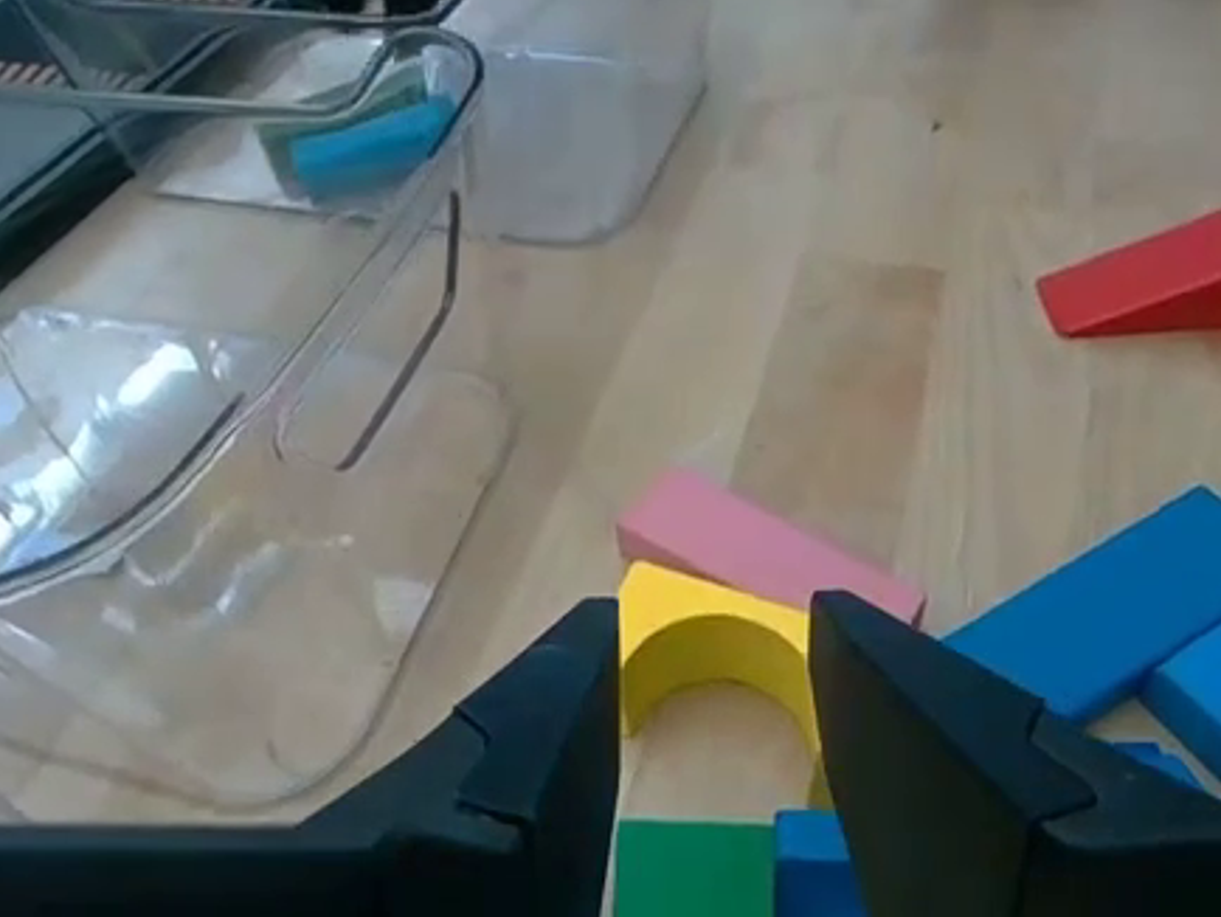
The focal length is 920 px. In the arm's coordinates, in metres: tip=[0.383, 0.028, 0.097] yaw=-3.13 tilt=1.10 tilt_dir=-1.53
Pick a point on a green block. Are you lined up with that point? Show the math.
Green block: pixel (687, 893)
Going straight down, the gripper lands at: (711, 879)
Gap right in the image ≈ -0.004 m
Gap up in the image ≈ -0.001 m
Image right, in the arm's axes = (cos(yaw), sin(yaw)) = (cos(-3.13), sin(-3.13)) = (-1.000, -0.012)
Image up, in the arm's axes = (-sin(yaw), cos(yaw)) = (0.012, -1.000)
Move = gap right * image right + gap up * image up = -0.004 * (-1.000, -0.012) + (-0.001) * (0.012, -1.000) = (0.004, 0.001) m
Target = tip + move = (0.383, 0.028) + (0.004, 0.001) = (0.387, 0.029) m
Distance to move = sqrt(0.004^2 + 0.001^2) = 0.004 m
Lined up (within 0.02 m)? 0.004 < 0.02, so yes
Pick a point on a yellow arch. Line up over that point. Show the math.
Yellow arch: pixel (710, 653)
Going straight down, the gripper lands at: (711, 879)
Gap right in the image ≈ 0.004 m
Gap up in the image ≈ 0.053 m
Image right, in the arm's axes = (cos(yaw), sin(yaw)) = (cos(-3.13), sin(-3.13)) = (-1.000, -0.012)
Image up, in the arm's axes = (-sin(yaw), cos(yaw)) = (0.012, -1.000)
Move = gap right * image right + gap up * image up = 0.004 * (-1.000, -0.012) + 0.053 * (0.012, -1.000) = (-0.003, -0.053) m
Target = tip + move = (0.383, 0.028) + (-0.003, -0.053) = (0.380, -0.025) m
Distance to move = sqrt((-0.003)^2 + (-0.053)^2) = 0.053 m
Lined up to begin with (within 0.02 m)? 0.053 >= 0.02, so no
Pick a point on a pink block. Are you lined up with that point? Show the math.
Pink block: pixel (766, 549)
Going straight down, the gripper lands at: (711, 879)
Gap right in the image ≈ 0.018 m
Gap up in the image ≈ 0.080 m
Image right, in the arm's axes = (cos(yaw), sin(yaw)) = (cos(-3.13), sin(-3.13)) = (-1.000, -0.012)
Image up, in the arm's axes = (-sin(yaw), cos(yaw)) = (0.012, -1.000)
Move = gap right * image right + gap up * image up = 0.018 * (-1.000, -0.012) + 0.080 * (0.012, -1.000) = (-0.017, -0.080) m
Target = tip + move = (0.383, 0.028) + (-0.017, -0.080) = (0.366, -0.052) m
Distance to move = sqrt((-0.017)^2 + (-0.080)^2) = 0.082 m
Lined up (within 0.02 m)? 0.082 >= 0.02, so no
